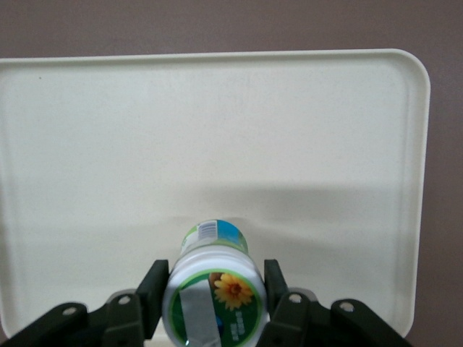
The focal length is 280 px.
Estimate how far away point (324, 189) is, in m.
0.25
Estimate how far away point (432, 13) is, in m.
0.23
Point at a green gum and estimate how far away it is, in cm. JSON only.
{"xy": [212, 293], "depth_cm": 13.2}
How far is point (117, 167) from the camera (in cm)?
25.1
